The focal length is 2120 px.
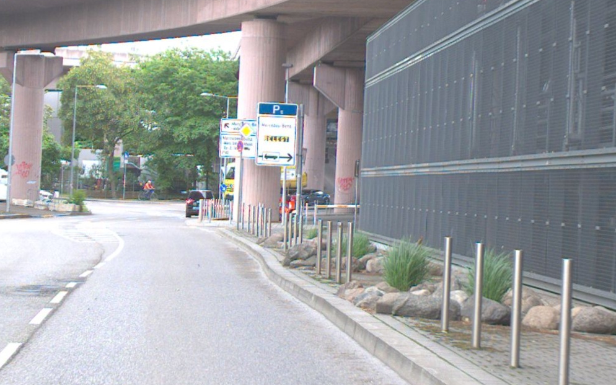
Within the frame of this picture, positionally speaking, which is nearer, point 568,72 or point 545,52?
point 568,72

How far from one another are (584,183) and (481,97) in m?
11.6

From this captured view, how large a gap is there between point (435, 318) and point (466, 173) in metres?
20.8

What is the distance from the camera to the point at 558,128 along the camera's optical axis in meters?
32.6

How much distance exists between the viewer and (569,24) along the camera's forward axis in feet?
105

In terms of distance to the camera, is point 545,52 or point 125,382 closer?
point 125,382

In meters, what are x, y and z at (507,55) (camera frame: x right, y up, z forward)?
(3.58, 2.44, 38.33)

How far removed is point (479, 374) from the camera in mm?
15639

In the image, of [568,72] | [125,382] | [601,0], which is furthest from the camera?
[568,72]

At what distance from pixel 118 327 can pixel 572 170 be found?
1058cm

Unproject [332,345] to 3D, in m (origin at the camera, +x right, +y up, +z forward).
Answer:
(0.24, -1.47, 20.60)

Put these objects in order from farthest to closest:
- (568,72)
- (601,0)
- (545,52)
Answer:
(545,52) → (568,72) → (601,0)

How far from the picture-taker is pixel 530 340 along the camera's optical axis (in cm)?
2034

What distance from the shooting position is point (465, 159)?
142ft

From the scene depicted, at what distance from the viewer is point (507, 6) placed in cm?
3857

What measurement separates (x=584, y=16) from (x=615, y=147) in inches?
129

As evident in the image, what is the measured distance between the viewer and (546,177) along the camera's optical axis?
110 feet

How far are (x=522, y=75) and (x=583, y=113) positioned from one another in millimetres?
5940

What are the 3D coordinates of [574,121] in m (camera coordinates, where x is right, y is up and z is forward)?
(3.88, 1.03, 31.26)

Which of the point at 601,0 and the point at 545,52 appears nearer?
the point at 601,0

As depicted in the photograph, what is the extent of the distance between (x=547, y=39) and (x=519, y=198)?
337cm

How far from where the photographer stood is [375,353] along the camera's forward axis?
763 inches

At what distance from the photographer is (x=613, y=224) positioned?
28.1m
